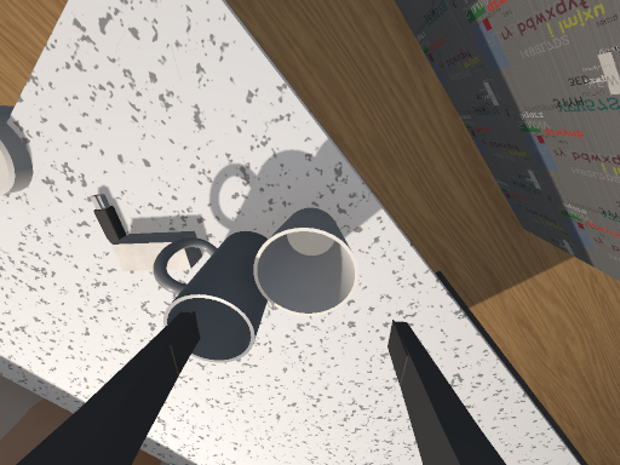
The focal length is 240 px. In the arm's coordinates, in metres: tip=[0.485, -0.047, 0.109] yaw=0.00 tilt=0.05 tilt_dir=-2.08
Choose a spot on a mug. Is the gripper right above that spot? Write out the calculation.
Mug: pixel (223, 286)
Going straight down, the gripper lands at: (311, 214)
Gap right in the picture ≈ -0.063 m
Gap up in the picture ≈ -0.027 m
Picture right, in the arm's axes = (cos(yaw), sin(yaw)) = (cos(0.00), sin(0.00)) = (1.000, 0.000)
Picture up, in the arm's axes = (-sin(yaw), cos(yaw)) = (0.000, 1.000)
Move = gap right · picture right + gap up · picture up = -0.063 · (1.000, 0.000) + (-0.027) · (0.000, 1.000) = (-0.063, -0.027) m
Target = tip + move = (0.485, -0.047) + (-0.063, -0.027) = (0.422, -0.074) m
Distance to move = √((-0.063)² + (-0.027)²) = 0.069 m
Lined up (within 0.02 m)? 0.069 ≥ 0.02, so no
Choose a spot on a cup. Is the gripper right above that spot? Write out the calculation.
Cup: pixel (306, 265)
Going straight down, the gripper lands at: (311, 214)
Gap right in the picture ≈ -0.003 m
Gap up in the picture ≈ -0.054 m
Picture right, in the arm's axes = (cos(yaw), sin(yaw)) = (cos(0.00), sin(0.00)) = (1.000, 0.000)
Picture up, in the arm's axes = (-sin(yaw), cos(yaw)) = (0.000, 1.000)
Move = gap right · picture right + gap up · picture up = -0.003 · (1.000, 0.000) + (-0.054) · (0.000, 1.000) = (-0.003, -0.054) m
Target = tip + move = (0.485, -0.047) + (-0.003, -0.054) = (0.482, -0.101) m
Distance to move = √((-0.003)² + (-0.054)²) = 0.054 m
Lined up (within 0.02 m)? 0.054 ≥ 0.02, so no
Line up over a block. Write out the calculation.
Block: pixel (149, 246)
Going straight down, the gripper lands at: (311, 214)
Gap right in the picture ≈ -0.175 m
Gap up in the picture ≈ -0.035 m
Picture right, in the arm's axes = (cos(yaw), sin(yaw)) = (cos(0.00), sin(0.00)) = (1.000, 0.000)
Picture up, in the arm's axes = (-sin(yaw), cos(yaw)) = (0.000, 1.000)
Move = gap right · picture right + gap up · picture up = -0.175 · (1.000, 0.000) + (-0.035) · (0.000, 1.000) = (-0.175, -0.035) m
Target = tip + move = (0.485, -0.047) + (-0.175, -0.035) = (0.310, -0.082) m
Distance to move = √((-0.175)² + (-0.035)²) = 0.178 m
Already lined up (within 0.02 m)? 0.178 ≥ 0.02, so no
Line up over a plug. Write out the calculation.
Plug: pixel (108, 218)
Going straight down, the gripper lands at: (311, 214)
Gap right in the picture ≈ -0.226 m
Gap up in the picture ≈ -0.010 m
Picture right, in the arm's axes = (cos(yaw), sin(yaw)) = (cos(0.00), sin(0.00)) = (1.000, 0.000)
Picture up, in the arm's axes = (-sin(yaw), cos(yaw)) = (0.000, 1.000)
Move = gap right · picture right + gap up · picture up = -0.226 · (1.000, 0.000) + (-0.010) · (0.000, 1.000) = (-0.226, -0.010) m
Target = tip + move = (0.485, -0.047) + (-0.226, -0.010) = (0.259, -0.057) m
Distance to move = √((-0.226)² + (-0.010)²) = 0.226 m
Already lined up (within 0.02 m)? 0.226 ≥ 0.02, so no
